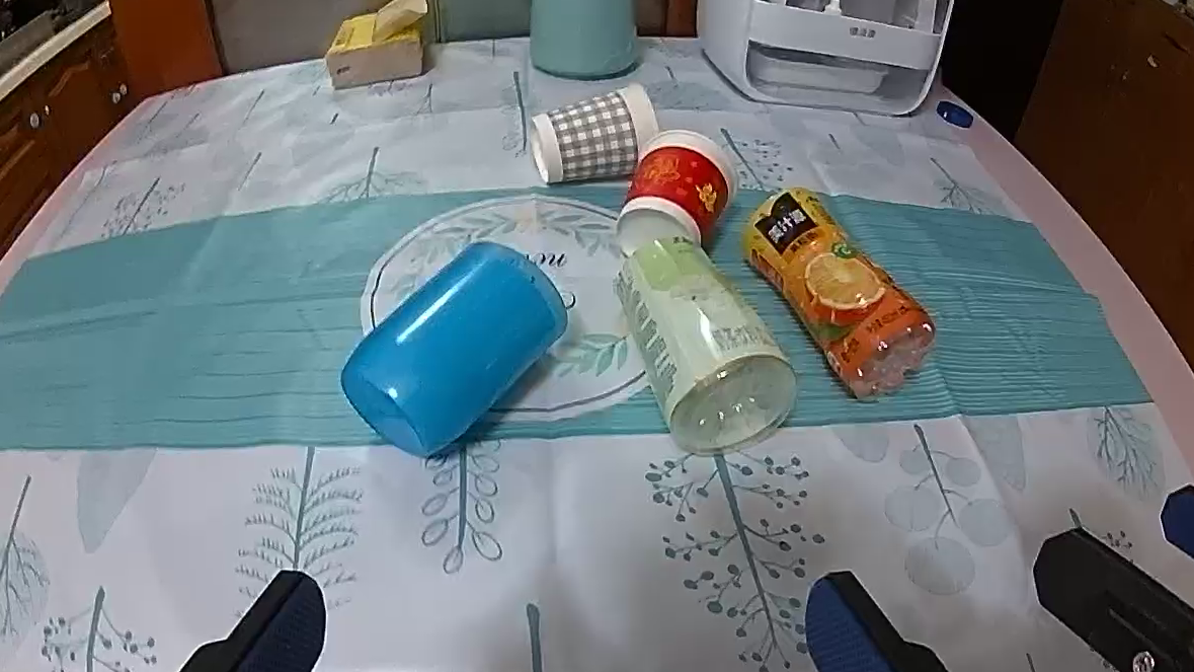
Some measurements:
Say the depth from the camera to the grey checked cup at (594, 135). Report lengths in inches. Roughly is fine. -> 16 inches
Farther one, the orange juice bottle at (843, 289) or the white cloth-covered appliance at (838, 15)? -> the white cloth-covered appliance
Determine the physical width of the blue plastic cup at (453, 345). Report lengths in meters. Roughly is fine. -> 0.07 meters
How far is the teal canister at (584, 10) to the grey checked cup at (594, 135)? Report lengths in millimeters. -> 223 millimeters
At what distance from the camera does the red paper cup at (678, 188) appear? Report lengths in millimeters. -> 357 millimeters
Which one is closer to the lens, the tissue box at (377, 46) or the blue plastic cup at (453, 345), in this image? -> the blue plastic cup
